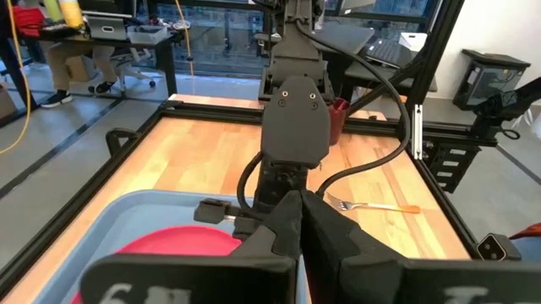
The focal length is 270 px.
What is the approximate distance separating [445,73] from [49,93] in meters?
4.26

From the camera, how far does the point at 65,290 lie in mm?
369

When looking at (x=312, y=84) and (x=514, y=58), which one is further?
(x=514, y=58)

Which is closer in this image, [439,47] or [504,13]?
[439,47]

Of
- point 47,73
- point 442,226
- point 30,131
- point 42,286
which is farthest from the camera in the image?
point 47,73

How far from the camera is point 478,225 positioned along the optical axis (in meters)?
1.61

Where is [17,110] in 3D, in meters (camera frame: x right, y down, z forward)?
(-2.326, -0.407, 2.465)

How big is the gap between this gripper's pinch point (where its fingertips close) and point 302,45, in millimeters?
247

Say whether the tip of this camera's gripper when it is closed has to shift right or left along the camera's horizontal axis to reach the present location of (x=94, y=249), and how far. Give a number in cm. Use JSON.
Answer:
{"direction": "left", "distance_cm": 29.1}

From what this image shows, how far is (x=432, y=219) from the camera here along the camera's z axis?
543mm

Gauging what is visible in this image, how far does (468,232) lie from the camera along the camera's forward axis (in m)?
0.51

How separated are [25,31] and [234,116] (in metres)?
1.93

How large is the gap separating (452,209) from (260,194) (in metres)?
0.48

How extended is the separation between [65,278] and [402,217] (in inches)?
22.50

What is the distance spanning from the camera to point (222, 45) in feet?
11.27

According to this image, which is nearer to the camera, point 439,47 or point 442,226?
point 442,226

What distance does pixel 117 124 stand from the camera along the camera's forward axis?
237.2cm

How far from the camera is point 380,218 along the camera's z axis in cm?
53.6

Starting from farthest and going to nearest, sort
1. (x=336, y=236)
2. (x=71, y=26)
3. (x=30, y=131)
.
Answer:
(x=30, y=131), (x=71, y=26), (x=336, y=236)

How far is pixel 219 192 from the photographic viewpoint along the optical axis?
563 mm

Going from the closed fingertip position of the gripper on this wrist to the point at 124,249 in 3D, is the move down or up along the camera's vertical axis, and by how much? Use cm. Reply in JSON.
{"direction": "down", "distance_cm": 12.9}

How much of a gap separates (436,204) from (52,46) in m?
3.28

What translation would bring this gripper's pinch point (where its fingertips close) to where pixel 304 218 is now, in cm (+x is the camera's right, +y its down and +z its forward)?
(0.0, 0.1, -2.4)

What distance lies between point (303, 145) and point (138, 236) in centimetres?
36.9

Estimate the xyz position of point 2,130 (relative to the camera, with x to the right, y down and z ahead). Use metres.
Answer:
(-2.171, -0.196, 2.181)

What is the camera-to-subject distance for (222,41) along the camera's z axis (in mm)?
3420

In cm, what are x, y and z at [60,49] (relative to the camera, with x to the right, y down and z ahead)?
(-201.1, -99.9, 256.1)
